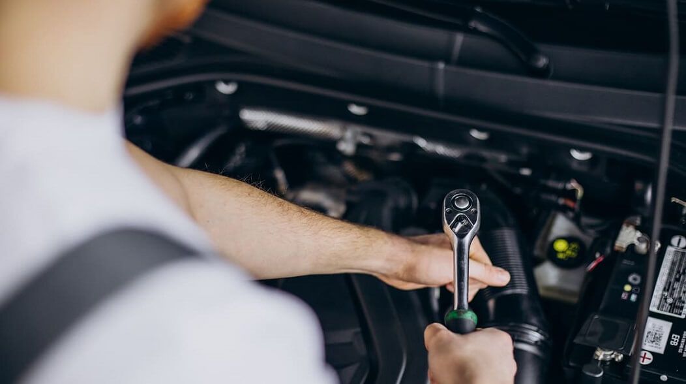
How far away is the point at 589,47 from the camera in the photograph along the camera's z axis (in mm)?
1000

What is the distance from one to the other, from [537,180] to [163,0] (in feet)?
2.50

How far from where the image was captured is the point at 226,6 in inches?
47.2

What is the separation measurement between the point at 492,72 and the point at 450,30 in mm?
98

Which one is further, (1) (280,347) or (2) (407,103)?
(2) (407,103)

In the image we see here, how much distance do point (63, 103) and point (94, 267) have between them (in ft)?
0.48

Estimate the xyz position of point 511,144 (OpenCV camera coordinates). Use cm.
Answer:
(29, -8, 111)

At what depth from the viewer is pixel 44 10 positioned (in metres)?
0.51

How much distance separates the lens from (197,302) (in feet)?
1.66

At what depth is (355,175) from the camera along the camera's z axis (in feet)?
4.40

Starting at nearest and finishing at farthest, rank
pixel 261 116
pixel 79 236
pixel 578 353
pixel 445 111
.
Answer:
pixel 79 236 → pixel 578 353 → pixel 445 111 → pixel 261 116

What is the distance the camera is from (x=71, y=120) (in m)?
0.53

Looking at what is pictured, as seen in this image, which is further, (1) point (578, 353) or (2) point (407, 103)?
(2) point (407, 103)

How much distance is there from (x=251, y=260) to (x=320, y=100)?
0.35 meters

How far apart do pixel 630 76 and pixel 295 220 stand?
558 mm

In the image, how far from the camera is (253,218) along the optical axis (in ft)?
3.36

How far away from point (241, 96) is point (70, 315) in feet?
2.90

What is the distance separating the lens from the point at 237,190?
1.03 meters

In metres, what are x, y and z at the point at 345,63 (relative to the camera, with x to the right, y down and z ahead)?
(0.00, -0.22, 1.13)

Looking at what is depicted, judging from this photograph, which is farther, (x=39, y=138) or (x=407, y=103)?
(x=407, y=103)

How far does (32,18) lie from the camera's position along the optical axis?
20.1 inches

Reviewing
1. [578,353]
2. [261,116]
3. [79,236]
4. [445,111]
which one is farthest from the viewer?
[261,116]

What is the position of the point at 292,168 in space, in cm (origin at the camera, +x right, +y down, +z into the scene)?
(-11, -5, 141)
